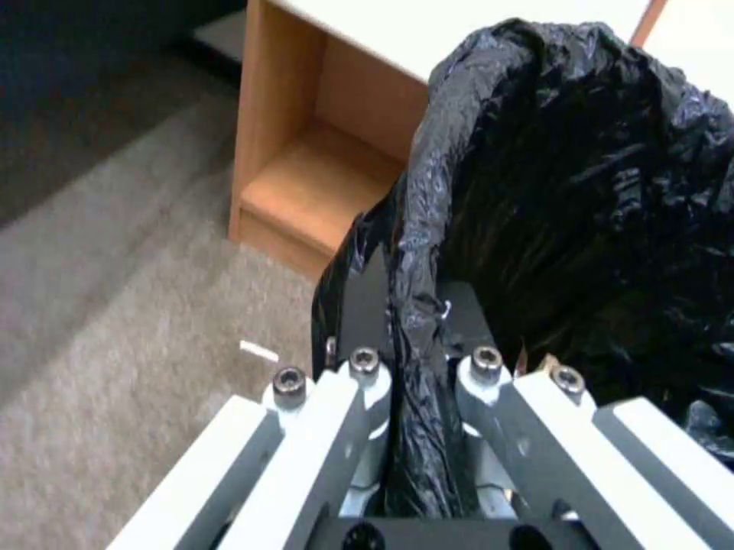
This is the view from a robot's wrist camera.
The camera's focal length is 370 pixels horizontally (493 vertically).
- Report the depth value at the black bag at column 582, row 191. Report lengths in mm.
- The camera is 181 millimetres from the black bag at column 582, row 191.
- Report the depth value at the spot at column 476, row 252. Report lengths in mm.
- The camera is 182 millimetres from the spot at column 476, row 252.
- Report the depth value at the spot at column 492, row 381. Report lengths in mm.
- The camera is 88 millimetres from the spot at column 492, row 381.
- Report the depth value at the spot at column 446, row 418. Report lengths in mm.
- The camera is 89 millimetres from the spot at column 446, row 418.
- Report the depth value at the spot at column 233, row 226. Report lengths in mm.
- The camera is 557 millimetres from the spot at column 233, row 226.
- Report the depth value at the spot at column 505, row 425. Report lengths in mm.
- The camera is 82 millimetres from the spot at column 505, row 425.
